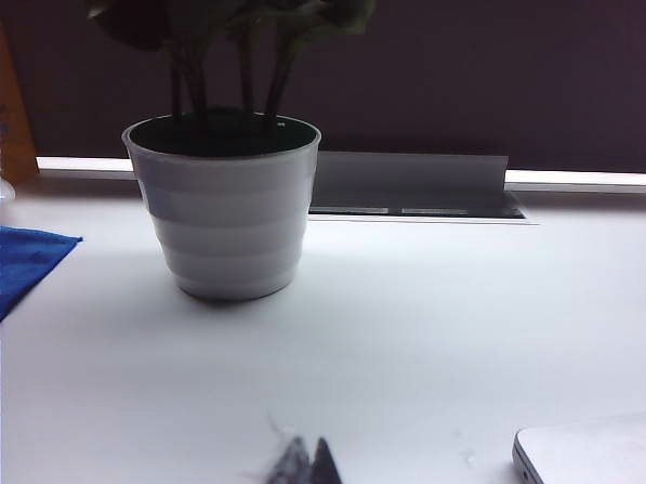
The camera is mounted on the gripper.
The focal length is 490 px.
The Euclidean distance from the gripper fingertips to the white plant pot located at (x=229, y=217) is 0.311 m.
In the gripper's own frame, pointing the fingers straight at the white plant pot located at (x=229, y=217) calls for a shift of 0.092 m left and 0.076 m down.
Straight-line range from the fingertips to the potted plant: 0.298 m.
